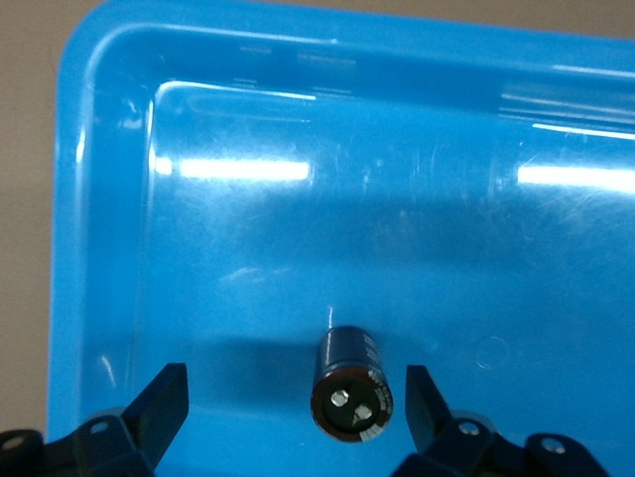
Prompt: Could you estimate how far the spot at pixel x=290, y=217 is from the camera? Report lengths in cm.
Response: 17.9 centimeters

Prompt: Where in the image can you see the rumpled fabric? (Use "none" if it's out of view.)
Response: none

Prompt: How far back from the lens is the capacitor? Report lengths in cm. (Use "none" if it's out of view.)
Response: 14.0 centimeters

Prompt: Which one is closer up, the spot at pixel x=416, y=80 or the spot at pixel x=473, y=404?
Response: The spot at pixel x=416, y=80

